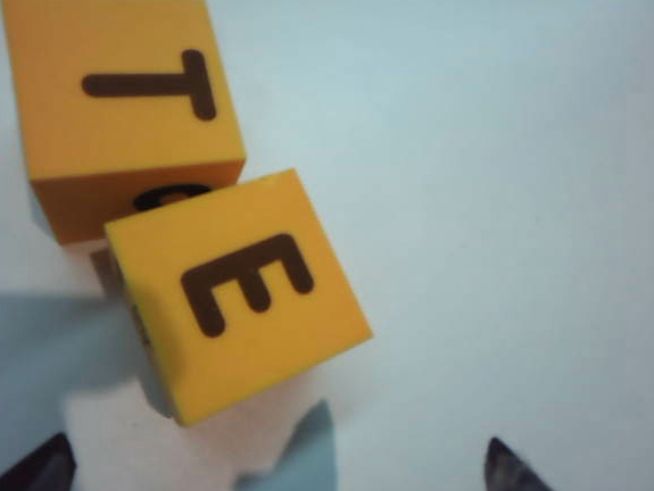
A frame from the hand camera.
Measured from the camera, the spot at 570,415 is 20.0 cm away.
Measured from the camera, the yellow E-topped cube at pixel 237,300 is 12.1 cm away.
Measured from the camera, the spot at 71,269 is 15.8 cm away.
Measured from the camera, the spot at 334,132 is 20.4 cm away.
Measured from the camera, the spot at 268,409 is 16.4 cm away.
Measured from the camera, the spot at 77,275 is 15.8 cm away.
